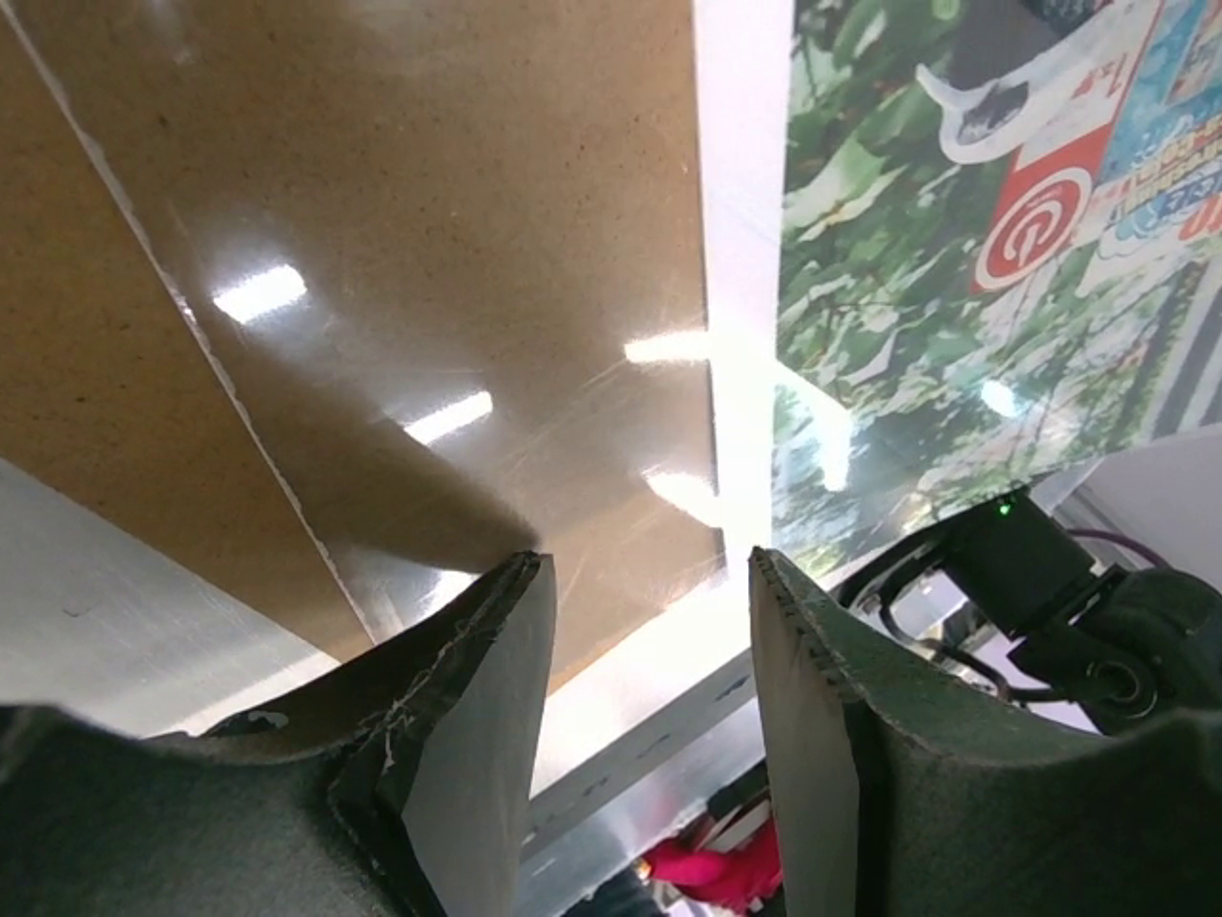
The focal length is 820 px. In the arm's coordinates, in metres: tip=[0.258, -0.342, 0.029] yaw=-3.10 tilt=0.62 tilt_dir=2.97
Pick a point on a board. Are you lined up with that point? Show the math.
Board: pixel (310, 287)
Where the gripper would land if it went straight down: (584, 519)
Error right in the image ~ -0.029 m
Error up in the image ~ 0.078 m
Image right, in the arm's axes = (cos(yaw), sin(yaw)) = (cos(-3.10), sin(-3.10)) = (-0.999, -0.042)
Image up, in the arm's axes = (-sin(yaw), cos(yaw)) = (0.042, -0.999)
Move = error right * image right + error up * image up = -0.029 * (-0.999, -0.042) + 0.078 * (0.042, -0.999) = (0.032, -0.077) m
Target = tip + move = (0.258, -0.342) + (0.032, -0.077) = (0.290, -0.419) m
Distance to move = sqrt(0.032**2 + (-0.077)**2) = 0.083 m
Lined up (within 0.02 m)? 0.083 >= 0.02, so no
